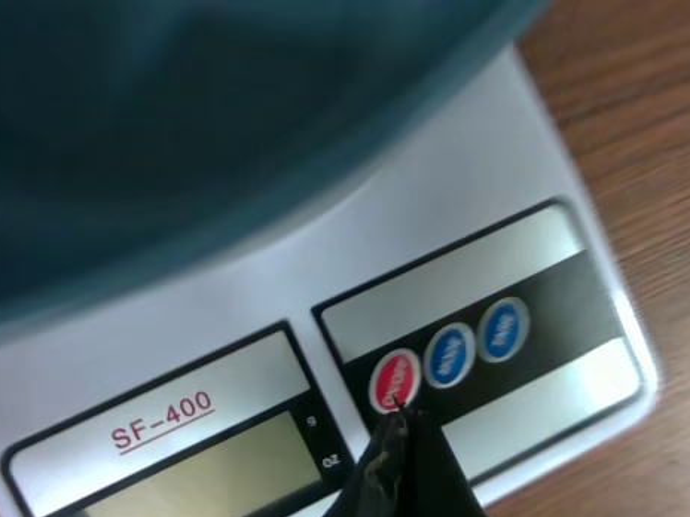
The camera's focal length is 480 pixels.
The red button at [396, 376] is approximately 12 mm in width.
Measured across, the blue button at [504, 321] comes to 12 mm.
The distance from the scale at [171, 415] to the blue button at [504, 321] is 80 mm.
